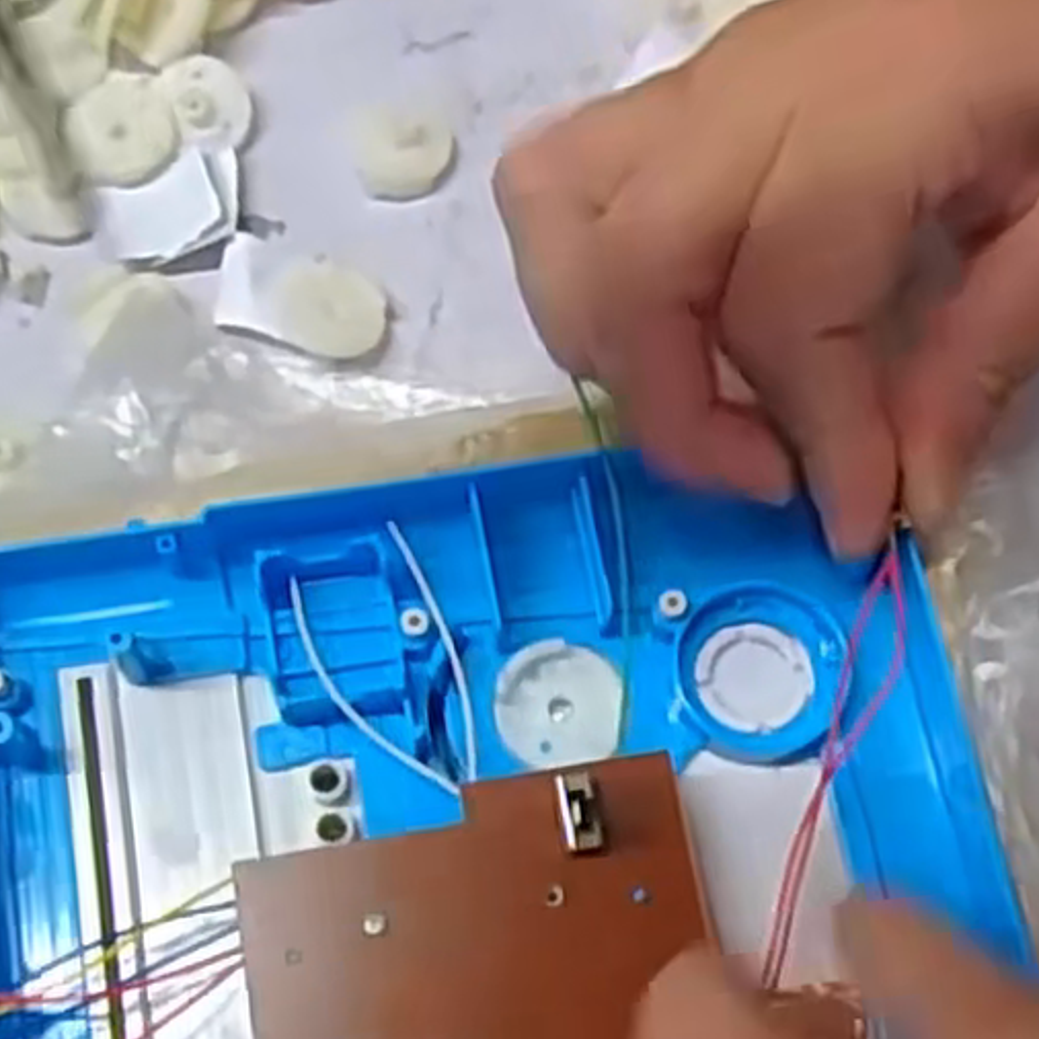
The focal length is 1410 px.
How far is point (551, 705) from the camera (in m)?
0.241
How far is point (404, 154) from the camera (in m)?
0.307
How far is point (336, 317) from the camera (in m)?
0.295
